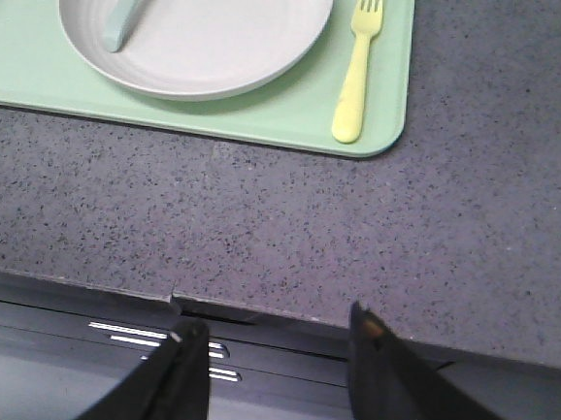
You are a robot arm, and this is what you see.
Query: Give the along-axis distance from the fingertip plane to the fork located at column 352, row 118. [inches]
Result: approximately 10.6 in
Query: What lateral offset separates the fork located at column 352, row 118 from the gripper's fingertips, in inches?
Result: right 2.4 in
